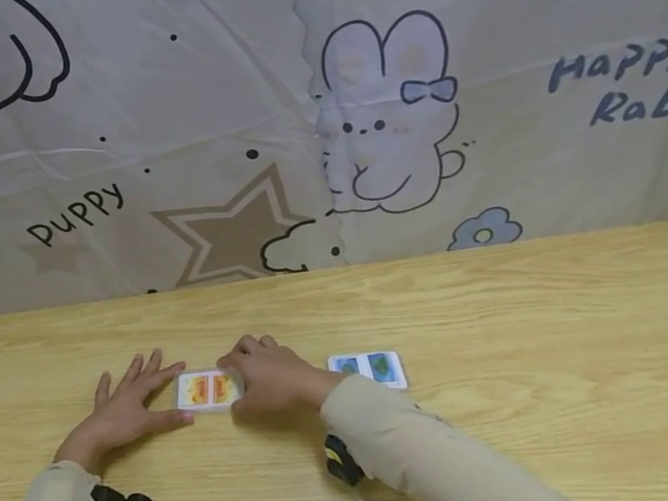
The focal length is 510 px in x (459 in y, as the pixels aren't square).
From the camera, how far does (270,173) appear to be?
595mm

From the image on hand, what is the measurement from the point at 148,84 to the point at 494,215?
45.9 cm

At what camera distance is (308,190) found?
2.038 feet

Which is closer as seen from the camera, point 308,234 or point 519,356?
point 519,356

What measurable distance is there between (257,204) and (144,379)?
0.876ft

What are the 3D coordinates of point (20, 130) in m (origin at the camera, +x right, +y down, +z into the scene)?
(-0.324, -0.142, 0.484)

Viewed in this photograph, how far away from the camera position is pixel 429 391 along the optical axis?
0.578 metres

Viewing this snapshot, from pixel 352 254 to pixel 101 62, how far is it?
407 mm

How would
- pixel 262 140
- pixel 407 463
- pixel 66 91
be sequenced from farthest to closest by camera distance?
1. pixel 262 140
2. pixel 66 91
3. pixel 407 463

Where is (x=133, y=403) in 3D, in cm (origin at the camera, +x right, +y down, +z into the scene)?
(-21.0, 18.3, 51.6)

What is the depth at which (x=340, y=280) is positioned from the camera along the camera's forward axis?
701mm

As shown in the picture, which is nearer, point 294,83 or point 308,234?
point 294,83

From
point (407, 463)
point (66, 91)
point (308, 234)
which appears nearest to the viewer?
point (407, 463)

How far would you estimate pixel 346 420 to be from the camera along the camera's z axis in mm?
426

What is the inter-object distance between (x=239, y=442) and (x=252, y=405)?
52 mm

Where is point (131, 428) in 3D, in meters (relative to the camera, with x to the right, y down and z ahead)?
(-0.204, 0.203, 0.493)

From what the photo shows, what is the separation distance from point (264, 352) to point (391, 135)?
0.295 m

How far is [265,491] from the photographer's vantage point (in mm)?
488

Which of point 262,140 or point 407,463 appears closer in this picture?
point 407,463

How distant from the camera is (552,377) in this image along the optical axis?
59.0cm

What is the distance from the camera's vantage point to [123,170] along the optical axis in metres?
0.543

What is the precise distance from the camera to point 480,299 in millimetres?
673

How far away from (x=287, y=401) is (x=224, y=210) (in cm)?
26.3
